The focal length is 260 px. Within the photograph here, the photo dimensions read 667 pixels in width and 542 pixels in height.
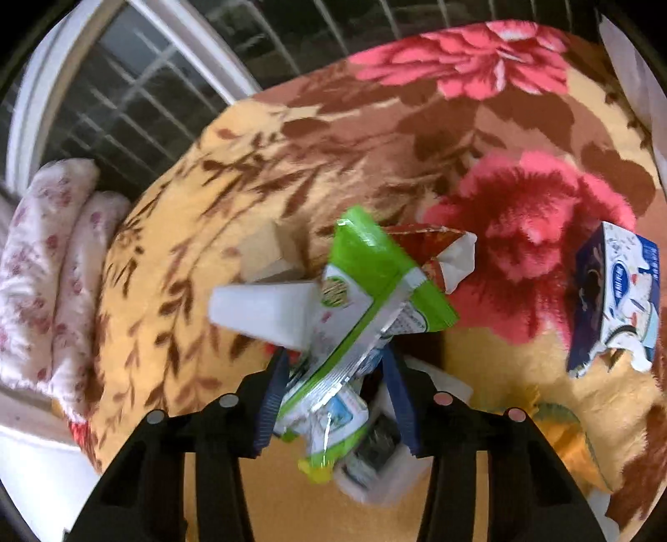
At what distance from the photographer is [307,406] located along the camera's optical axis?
4.27 inches

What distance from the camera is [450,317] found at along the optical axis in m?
0.11

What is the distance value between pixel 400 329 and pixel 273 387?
0.200 ft

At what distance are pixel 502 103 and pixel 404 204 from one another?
0.18 m

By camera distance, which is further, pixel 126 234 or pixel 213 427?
pixel 126 234

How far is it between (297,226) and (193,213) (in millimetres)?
188

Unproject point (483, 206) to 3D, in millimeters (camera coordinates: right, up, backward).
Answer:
(106, 59, -155)

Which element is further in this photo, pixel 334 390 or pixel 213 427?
pixel 334 390

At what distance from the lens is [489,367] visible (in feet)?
0.42

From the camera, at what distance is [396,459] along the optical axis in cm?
9.5

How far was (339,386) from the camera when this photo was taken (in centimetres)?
10.5

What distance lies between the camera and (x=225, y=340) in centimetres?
21.0

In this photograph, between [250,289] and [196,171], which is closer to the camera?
[250,289]

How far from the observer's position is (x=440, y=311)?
0.366ft

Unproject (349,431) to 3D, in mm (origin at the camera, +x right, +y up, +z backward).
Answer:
(6, -64, -103)

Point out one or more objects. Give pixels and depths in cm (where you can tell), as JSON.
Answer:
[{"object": "blue tissue box", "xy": [613, 292]}, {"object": "green snack wrapper", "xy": [367, 275], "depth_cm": 11.0}, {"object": "red packet", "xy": [430, 246], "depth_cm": 13.2}]

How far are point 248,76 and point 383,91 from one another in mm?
243

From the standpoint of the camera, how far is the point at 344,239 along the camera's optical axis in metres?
0.11
